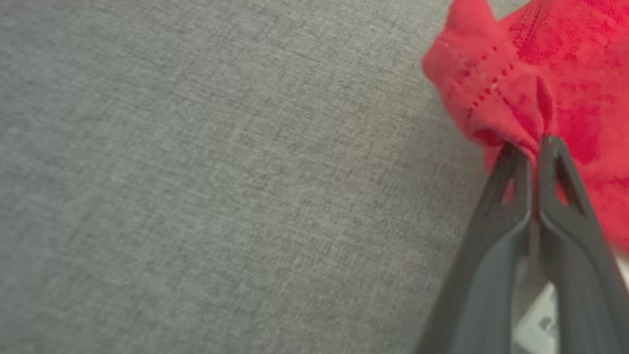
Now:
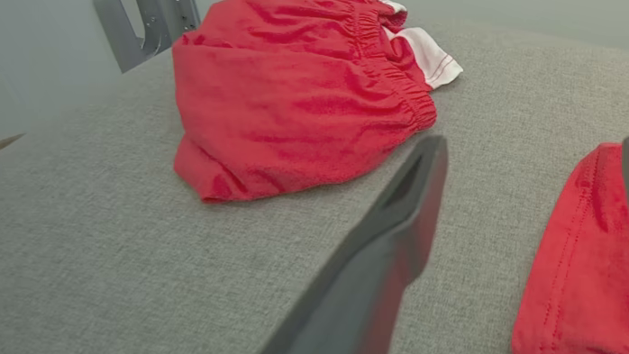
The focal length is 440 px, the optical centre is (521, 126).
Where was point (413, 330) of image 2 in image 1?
[169, 199]
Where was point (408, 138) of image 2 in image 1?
out of view
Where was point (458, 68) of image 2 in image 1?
out of view
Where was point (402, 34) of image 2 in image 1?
out of view
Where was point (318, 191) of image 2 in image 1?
out of view
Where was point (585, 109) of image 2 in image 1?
out of view
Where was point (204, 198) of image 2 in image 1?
out of view
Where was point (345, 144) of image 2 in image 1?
out of view
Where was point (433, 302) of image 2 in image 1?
[218, 160]
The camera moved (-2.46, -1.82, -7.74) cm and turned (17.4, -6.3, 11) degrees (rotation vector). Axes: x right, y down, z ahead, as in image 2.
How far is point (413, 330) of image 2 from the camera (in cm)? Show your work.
Same point in image 1: (169, 199)
Lens distortion: too large to triangulate
Depth: about 18.3 cm
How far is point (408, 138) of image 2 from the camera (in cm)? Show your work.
Same point in image 1: out of view, so can't triangulate
Depth: about 26.9 cm
